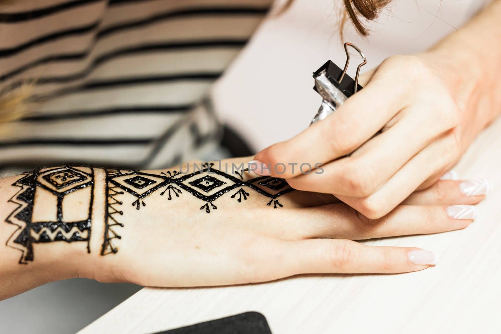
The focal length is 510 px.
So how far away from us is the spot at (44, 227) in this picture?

Roughly 24 centimetres from the viewpoint.

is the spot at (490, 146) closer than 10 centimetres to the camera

No.

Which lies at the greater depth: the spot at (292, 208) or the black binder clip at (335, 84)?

The spot at (292, 208) sits farther back.

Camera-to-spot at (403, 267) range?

The depth is 23 centimetres.

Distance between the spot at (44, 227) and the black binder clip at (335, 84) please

15 centimetres or so.

